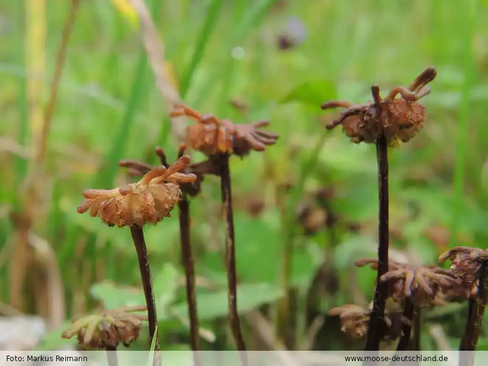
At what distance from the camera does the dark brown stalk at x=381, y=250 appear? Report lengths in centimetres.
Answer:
approx. 5.9 cm
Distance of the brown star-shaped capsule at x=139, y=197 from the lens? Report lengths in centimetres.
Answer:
approx. 5.1 cm
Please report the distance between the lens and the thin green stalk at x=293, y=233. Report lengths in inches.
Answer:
approx. 3.5 in
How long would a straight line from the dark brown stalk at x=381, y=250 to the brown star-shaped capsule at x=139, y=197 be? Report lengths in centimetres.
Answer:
approx. 2.0 cm
